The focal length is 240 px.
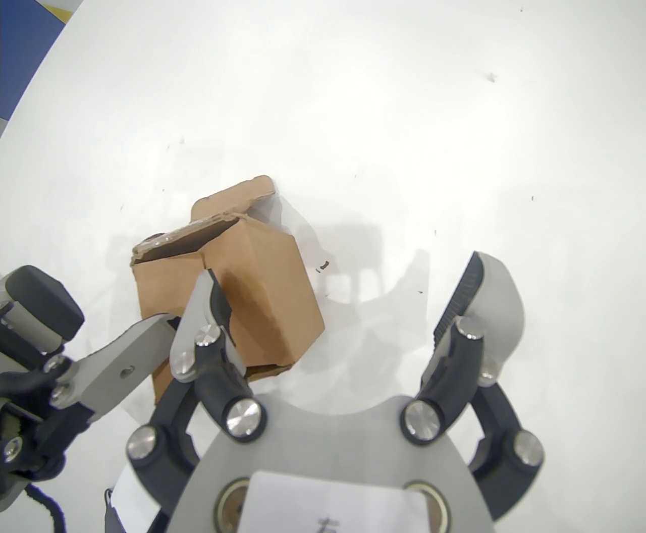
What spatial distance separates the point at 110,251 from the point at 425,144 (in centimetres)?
30.2

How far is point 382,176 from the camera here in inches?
7.61

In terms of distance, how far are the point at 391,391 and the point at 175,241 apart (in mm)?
174

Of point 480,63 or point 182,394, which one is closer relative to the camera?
point 182,394

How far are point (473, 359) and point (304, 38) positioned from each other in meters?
0.278

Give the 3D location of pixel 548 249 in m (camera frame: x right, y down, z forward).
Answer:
(0.155, -0.003, 0.172)

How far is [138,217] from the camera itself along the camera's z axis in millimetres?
221

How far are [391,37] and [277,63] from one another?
10.2 cm

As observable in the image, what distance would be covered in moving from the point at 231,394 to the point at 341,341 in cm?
12.9

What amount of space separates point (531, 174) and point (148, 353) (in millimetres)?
266

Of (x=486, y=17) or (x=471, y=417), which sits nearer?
(x=471, y=417)

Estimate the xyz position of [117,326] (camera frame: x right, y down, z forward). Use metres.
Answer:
(-0.200, 0.068, 0.215)

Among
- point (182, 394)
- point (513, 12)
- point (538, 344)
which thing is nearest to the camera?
point (182, 394)

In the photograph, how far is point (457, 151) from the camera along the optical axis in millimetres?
187

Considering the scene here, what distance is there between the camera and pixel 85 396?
84 mm

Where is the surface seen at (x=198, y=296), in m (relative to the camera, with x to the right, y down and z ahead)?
(-0.054, 0.017, 0.097)

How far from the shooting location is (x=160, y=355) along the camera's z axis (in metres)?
0.114

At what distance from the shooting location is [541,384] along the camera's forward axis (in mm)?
163

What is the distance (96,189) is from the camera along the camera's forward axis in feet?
0.763

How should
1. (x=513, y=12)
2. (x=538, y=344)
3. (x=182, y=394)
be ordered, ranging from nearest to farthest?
1. (x=182, y=394)
2. (x=538, y=344)
3. (x=513, y=12)

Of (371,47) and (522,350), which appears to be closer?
(522,350)

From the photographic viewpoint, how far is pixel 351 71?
8.09 inches

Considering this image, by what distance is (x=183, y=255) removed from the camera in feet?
0.413
